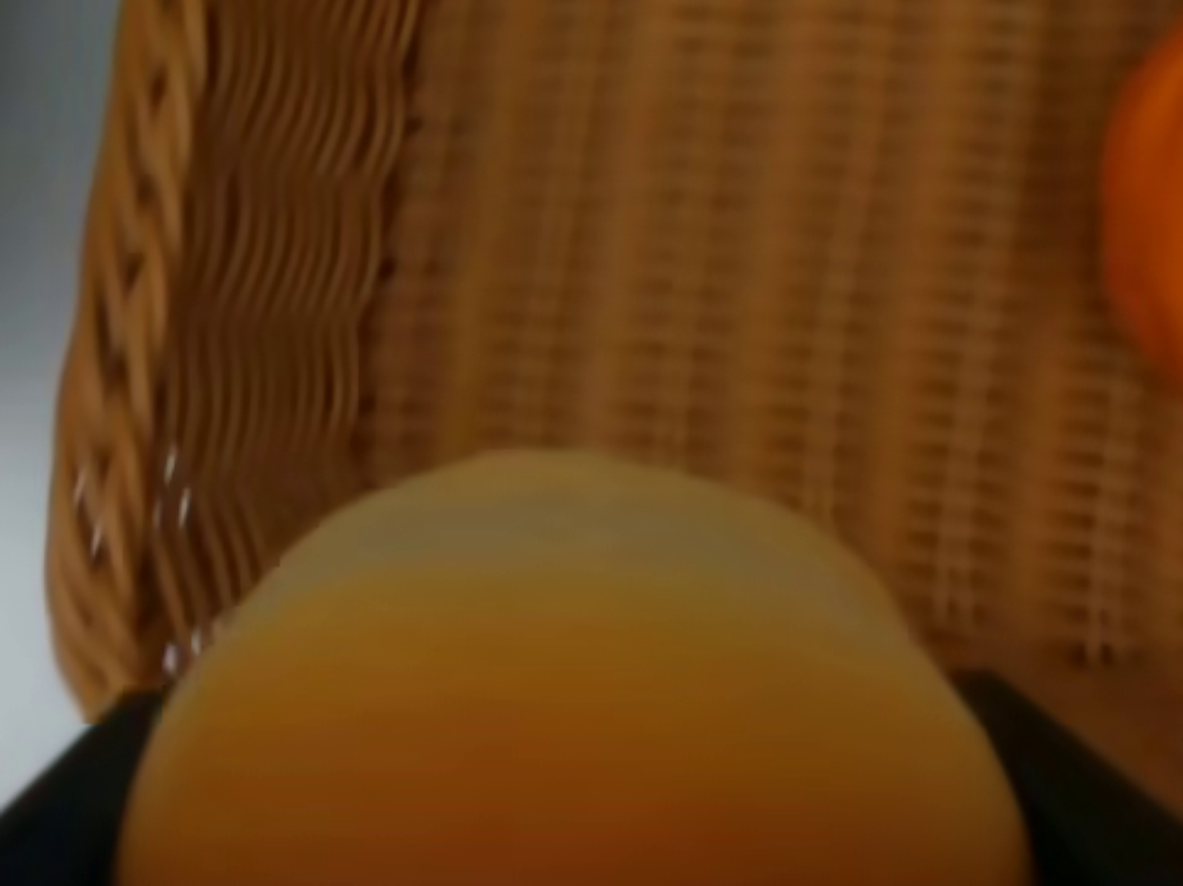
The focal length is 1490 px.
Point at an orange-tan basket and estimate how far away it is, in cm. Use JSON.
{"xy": [639, 119], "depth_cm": 25.5}
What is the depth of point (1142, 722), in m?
0.24
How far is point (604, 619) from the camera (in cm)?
9.3
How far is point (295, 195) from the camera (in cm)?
23.0
